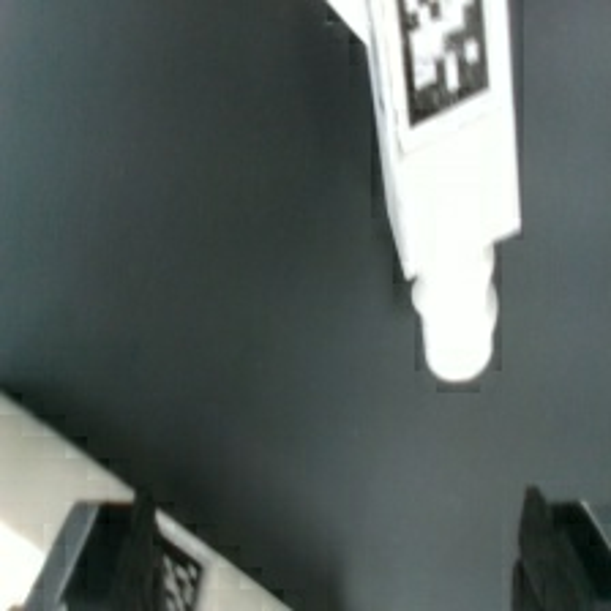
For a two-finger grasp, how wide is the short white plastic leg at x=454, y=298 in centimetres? Approx. 2.1 cm.
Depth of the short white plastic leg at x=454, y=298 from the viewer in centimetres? Approx. 13.1 cm.
